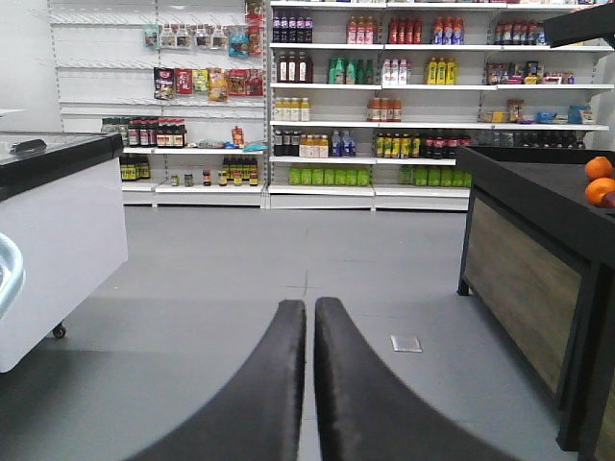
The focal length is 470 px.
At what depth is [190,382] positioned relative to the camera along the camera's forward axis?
1.689 m

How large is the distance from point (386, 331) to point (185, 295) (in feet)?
3.301

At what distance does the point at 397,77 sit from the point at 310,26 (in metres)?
0.789

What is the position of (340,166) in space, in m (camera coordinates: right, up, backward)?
(0.311, 0.412, -4.053)

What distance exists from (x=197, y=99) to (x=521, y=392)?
132.57 inches

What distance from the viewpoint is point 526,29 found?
371.6 cm

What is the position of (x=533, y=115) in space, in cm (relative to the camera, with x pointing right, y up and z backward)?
(192.5, 83.2, -401.1)

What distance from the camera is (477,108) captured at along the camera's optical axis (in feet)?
13.345

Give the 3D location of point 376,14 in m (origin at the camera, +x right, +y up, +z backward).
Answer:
(0.577, 1.601, -3.823)

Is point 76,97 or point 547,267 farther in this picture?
point 76,97

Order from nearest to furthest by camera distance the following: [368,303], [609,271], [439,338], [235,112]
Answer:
[609,271] → [439,338] → [368,303] → [235,112]

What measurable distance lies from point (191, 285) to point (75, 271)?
3.225 feet

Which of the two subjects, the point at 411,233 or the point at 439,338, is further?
the point at 411,233

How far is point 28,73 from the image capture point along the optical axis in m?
3.757

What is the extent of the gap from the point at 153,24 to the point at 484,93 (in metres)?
2.818

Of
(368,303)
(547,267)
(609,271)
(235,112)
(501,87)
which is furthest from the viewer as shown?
(235,112)

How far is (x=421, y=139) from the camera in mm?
3986

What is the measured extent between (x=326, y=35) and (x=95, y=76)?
6.512 ft

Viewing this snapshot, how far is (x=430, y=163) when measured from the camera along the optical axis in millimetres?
3919

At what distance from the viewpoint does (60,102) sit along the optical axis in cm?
415.7

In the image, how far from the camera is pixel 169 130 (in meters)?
3.941

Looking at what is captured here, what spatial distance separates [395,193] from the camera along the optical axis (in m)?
3.917

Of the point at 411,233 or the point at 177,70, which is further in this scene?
the point at 177,70
